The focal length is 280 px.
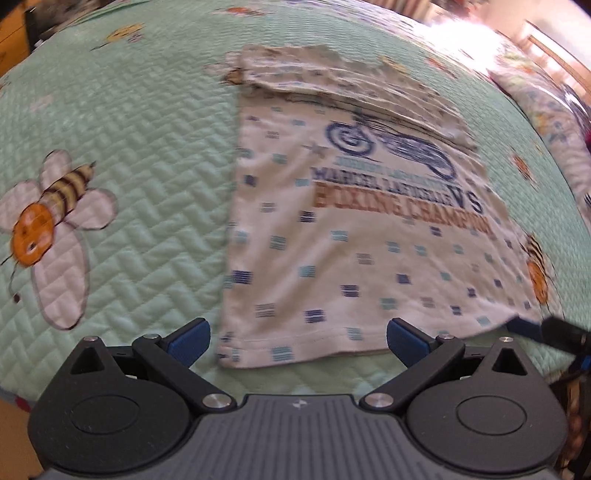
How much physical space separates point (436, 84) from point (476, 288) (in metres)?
0.508

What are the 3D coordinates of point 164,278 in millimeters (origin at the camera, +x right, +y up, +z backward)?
(-93, -16, -175)

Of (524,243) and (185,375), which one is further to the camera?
(524,243)

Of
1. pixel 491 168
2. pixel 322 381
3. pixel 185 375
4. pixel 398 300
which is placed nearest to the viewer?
pixel 185 375

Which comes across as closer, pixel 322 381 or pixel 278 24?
pixel 322 381

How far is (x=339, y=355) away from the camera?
183 millimetres

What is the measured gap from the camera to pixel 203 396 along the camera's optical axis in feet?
0.201

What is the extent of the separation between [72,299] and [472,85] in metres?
1.022

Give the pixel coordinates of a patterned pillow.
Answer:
(547, 122)

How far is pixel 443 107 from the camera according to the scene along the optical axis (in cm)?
40.7

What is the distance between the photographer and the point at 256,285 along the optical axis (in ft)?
0.621

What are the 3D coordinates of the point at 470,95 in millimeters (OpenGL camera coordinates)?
(461, 432, -546)

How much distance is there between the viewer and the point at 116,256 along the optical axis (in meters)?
0.171

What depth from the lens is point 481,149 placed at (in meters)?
0.392

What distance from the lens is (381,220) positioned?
242 mm

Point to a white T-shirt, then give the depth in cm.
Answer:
(355,236), 22.7 cm

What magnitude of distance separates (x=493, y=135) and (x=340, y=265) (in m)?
0.532

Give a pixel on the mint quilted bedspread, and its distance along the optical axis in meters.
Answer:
[140, 192], 0.199 meters

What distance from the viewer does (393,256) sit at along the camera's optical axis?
9.04 inches

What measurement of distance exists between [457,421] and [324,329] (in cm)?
14.2
